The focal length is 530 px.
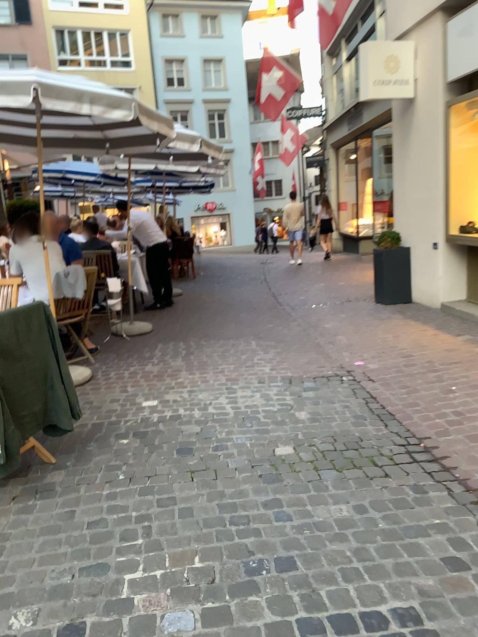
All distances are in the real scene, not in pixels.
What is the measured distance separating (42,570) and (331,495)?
1.23 metres

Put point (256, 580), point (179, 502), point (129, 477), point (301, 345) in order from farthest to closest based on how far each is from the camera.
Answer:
point (301, 345) → point (129, 477) → point (179, 502) → point (256, 580)

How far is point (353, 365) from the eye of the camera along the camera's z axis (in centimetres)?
430

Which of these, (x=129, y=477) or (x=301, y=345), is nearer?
(x=129, y=477)

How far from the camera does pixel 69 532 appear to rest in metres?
2.18

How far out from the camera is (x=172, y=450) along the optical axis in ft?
9.53

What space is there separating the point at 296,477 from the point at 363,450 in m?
0.48

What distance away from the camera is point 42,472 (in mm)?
2701

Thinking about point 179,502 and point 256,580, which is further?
point 179,502

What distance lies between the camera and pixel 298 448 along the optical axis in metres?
2.90

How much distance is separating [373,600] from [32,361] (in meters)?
1.81

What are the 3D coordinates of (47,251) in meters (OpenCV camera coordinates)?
(-1.62, -0.51, 4.53)

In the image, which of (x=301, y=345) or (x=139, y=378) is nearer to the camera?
(x=139, y=378)

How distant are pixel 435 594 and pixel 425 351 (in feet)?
9.58

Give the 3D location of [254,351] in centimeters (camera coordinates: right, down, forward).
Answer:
(15, 36, 484)

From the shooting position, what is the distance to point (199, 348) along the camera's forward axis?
16.4ft

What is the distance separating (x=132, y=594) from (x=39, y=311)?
143cm

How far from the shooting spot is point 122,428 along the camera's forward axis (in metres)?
3.25

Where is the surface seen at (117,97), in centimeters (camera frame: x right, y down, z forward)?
(-75, -133, 329)

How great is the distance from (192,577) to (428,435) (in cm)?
168

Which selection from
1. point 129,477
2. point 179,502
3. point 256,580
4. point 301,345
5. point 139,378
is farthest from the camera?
point 301,345

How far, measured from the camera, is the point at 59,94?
3.14m

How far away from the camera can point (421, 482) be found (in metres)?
2.50
